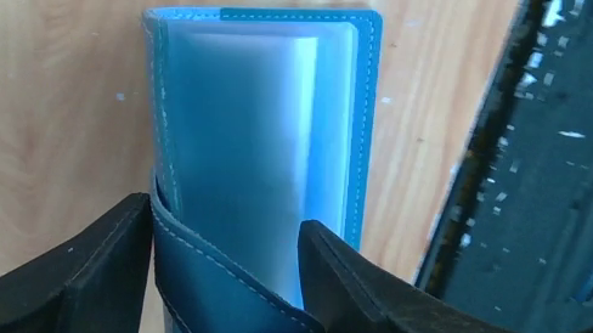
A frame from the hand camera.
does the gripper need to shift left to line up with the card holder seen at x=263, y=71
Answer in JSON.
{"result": false}

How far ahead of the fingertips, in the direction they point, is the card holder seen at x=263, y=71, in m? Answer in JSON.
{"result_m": 0.032}

